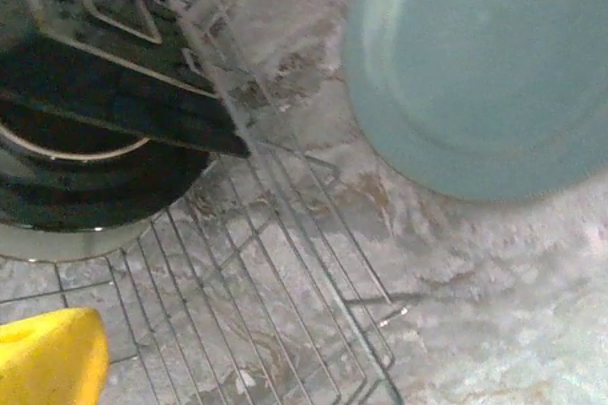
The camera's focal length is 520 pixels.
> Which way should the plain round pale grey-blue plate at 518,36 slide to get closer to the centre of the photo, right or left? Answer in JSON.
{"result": "left"}
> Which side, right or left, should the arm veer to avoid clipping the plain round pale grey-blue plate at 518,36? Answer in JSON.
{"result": "left"}
